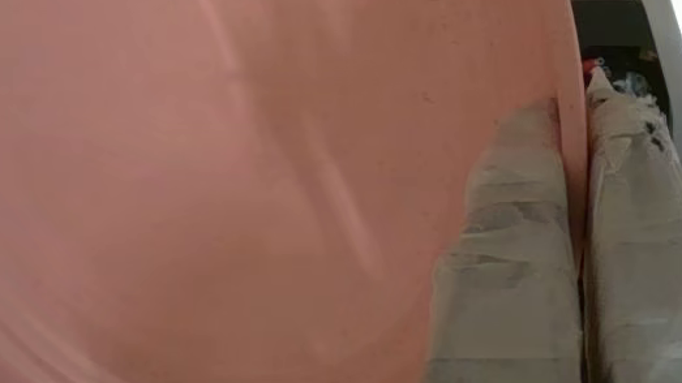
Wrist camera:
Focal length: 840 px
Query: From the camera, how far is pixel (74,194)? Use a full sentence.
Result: The estimated depth of pixel (74,194) from the camera is 23 cm.
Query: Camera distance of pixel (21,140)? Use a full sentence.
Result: Pixel (21,140) sits 23 cm from the camera.
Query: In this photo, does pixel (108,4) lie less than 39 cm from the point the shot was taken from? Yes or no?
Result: yes
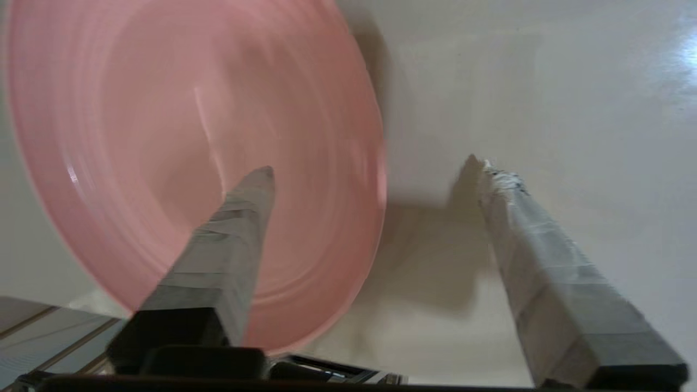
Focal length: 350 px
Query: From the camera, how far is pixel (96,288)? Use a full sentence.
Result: The estimated depth of pixel (96,288) from the camera is 23 cm.
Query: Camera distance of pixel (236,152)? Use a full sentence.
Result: Pixel (236,152) sits 18 cm from the camera.
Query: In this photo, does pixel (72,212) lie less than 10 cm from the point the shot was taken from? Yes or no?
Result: no
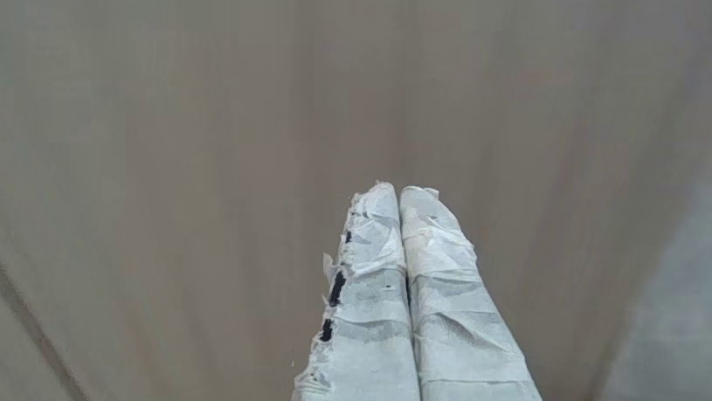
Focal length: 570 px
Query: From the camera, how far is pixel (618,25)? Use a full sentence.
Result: The estimated depth of pixel (618,25) from the camera is 26 cm.
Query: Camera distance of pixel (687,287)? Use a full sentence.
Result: Pixel (687,287) sits 41 cm from the camera.
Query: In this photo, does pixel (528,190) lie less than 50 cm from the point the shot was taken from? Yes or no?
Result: yes
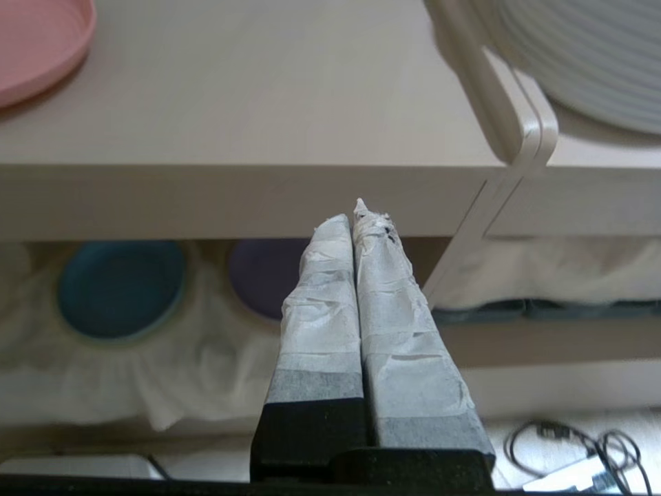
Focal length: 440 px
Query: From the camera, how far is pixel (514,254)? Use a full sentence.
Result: The estimated depth of pixel (514,254) from the camera is 62 cm.
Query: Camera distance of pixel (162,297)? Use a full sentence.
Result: Pixel (162,297) sits 66 cm from the camera.
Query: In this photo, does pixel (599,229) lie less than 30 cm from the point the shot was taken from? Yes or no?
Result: no
